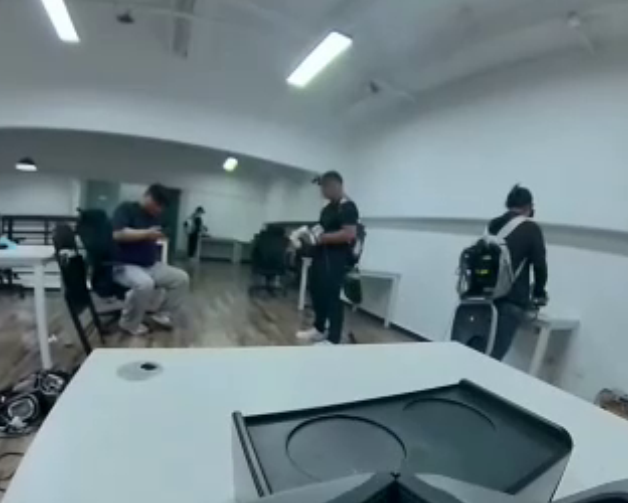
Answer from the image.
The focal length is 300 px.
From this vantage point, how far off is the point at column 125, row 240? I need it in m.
2.463
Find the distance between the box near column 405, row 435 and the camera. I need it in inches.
7.5
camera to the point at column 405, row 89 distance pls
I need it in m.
3.722
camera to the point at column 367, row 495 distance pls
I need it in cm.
7.3
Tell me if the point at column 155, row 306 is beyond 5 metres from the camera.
No
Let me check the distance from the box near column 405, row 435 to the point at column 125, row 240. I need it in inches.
110.0
